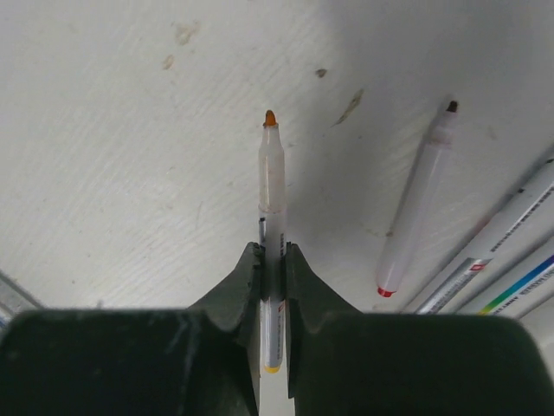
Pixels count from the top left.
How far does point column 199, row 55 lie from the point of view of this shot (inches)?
5.0
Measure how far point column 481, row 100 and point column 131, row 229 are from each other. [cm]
16.7
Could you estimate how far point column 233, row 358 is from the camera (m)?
0.052
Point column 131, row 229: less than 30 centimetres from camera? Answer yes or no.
Yes
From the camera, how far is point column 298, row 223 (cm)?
15.3
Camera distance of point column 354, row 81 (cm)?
12.0
